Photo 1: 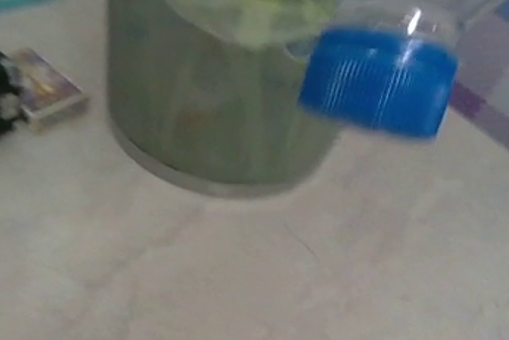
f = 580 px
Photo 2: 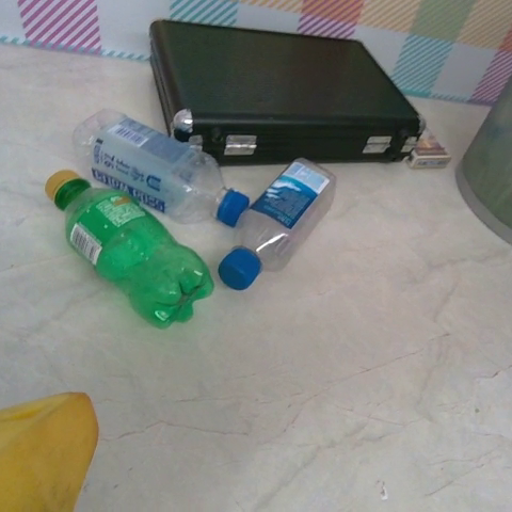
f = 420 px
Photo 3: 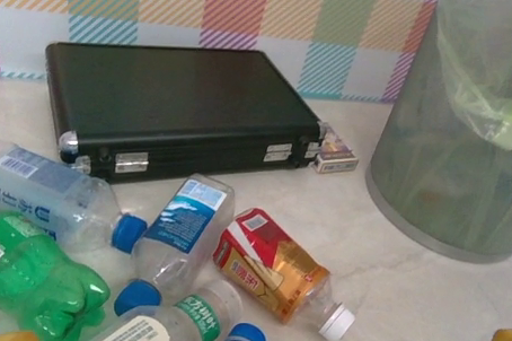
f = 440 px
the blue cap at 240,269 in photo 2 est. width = 3 centimeters
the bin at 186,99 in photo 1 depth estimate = 41 centimeters
